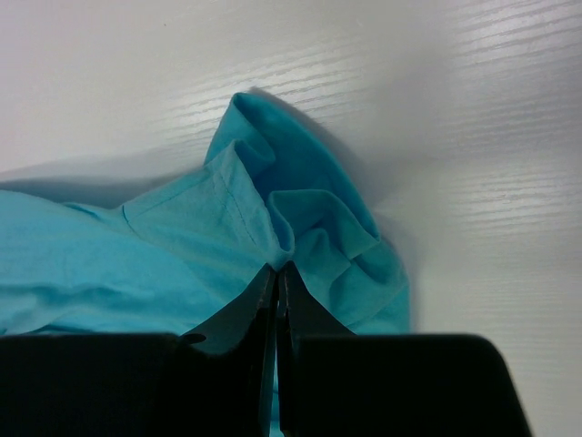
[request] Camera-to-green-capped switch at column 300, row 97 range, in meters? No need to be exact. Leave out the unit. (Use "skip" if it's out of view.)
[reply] skip
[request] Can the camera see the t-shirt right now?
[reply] yes
